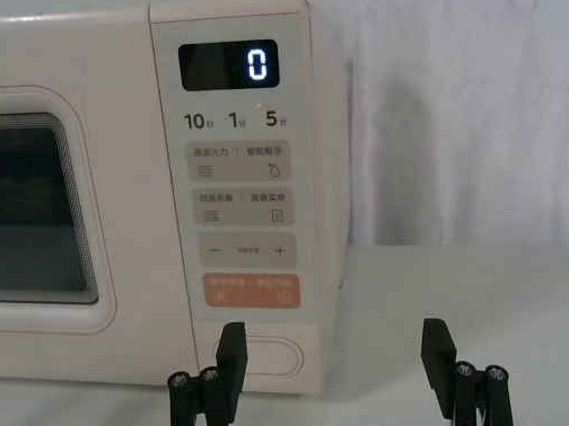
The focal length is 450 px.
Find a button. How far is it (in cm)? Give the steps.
Pixel: (221, 250)
Edges: (199, 250), (296, 250)
Apparent size = 296 − 199 = 97 px
True size ≈ 5.7 cm
Distance from the camera = focal length × true size ÷ apparent size = 450 × 5.7 ÷ 97 = 26.4 cm
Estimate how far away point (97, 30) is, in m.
0.228
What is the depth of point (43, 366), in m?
0.302
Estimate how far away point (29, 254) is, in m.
0.282
